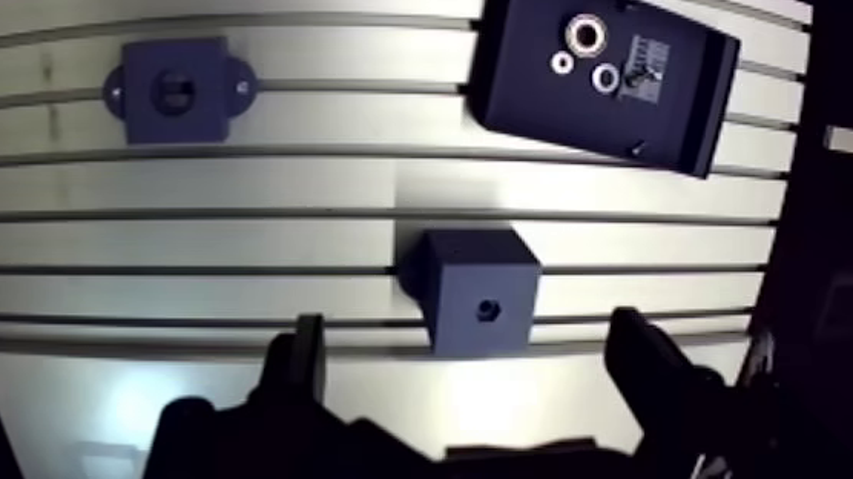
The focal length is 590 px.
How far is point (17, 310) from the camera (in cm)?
47.7
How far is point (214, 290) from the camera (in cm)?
48.2
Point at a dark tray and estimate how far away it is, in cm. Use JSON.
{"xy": [685, 108], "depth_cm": 43.5}
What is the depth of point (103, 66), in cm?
40.1
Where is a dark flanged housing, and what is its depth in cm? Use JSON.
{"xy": [171, 91], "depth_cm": 40.0}
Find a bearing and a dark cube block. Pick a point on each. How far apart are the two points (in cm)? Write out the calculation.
Bearing: pixel (586, 34), depth ≈ 40.7 cm
Dark cube block: pixel (474, 289), depth ≈ 41.7 cm
Offset in the image plane ≈ 21.5 cm
Depth offset = 41.7 - 40.7 = 1.0 cm
Distance = √(offset in the image plane² + depth offset²) = √(21.5² + 1.0²) = 21.5 cm
